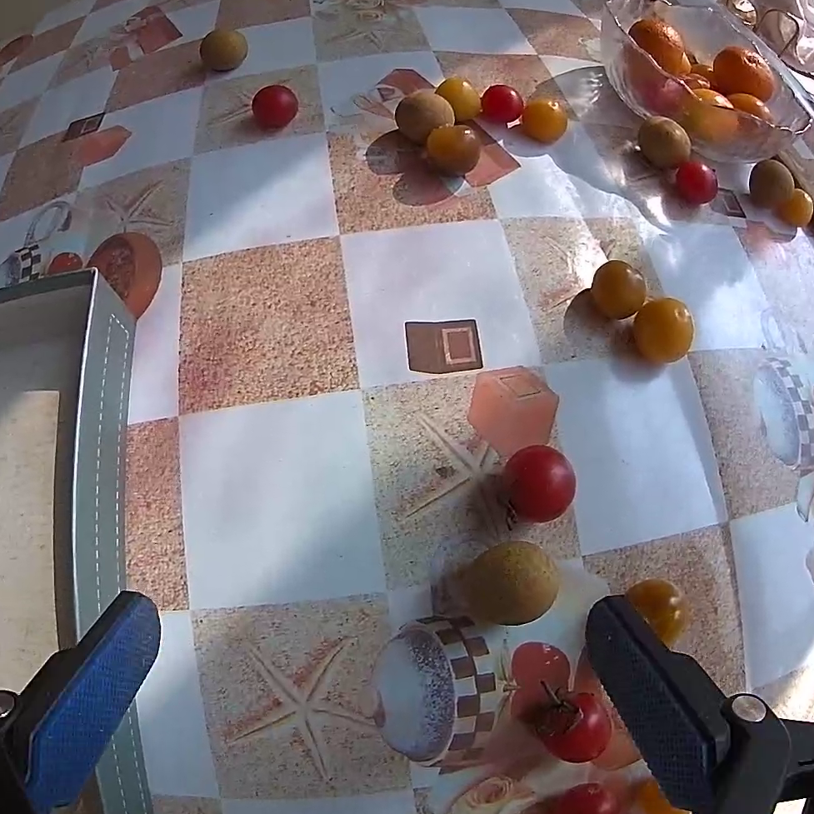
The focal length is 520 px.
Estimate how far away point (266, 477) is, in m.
0.164
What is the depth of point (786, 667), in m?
0.136
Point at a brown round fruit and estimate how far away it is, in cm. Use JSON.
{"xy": [422, 110], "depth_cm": 18.1}
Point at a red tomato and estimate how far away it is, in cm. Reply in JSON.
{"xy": [538, 478], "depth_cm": 14.1}
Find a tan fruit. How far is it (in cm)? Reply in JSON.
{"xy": [511, 584], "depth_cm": 13.1}
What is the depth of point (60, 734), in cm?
6.3
